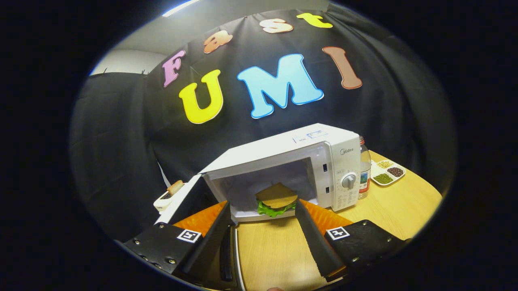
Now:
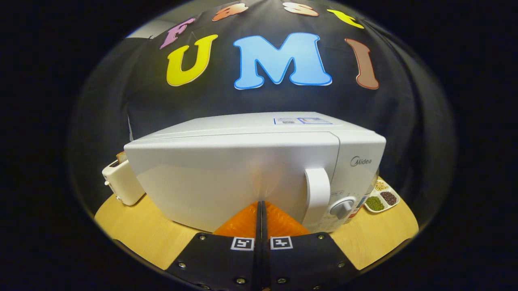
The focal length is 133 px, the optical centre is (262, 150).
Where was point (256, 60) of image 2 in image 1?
[262, 91]
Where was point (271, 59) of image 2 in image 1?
[273, 87]
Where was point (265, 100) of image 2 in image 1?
[279, 122]
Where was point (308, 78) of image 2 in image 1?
[306, 97]
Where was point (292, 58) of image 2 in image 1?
[289, 83]
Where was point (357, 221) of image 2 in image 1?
[372, 194]
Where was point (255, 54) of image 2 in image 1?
[259, 85]
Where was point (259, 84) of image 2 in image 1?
[271, 111]
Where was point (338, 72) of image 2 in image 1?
[325, 83]
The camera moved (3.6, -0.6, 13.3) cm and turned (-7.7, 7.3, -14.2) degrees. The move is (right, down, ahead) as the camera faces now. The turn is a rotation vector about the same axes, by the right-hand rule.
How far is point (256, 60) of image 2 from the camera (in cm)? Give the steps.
Match in image 1: (262, 91)
Lens distortion: too large to triangulate
Estimated depth ≈ 37.6 cm
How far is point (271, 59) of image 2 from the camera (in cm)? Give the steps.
Match in image 1: (273, 87)
Lens distortion: too large to triangulate
Estimated depth ≈ 36.3 cm
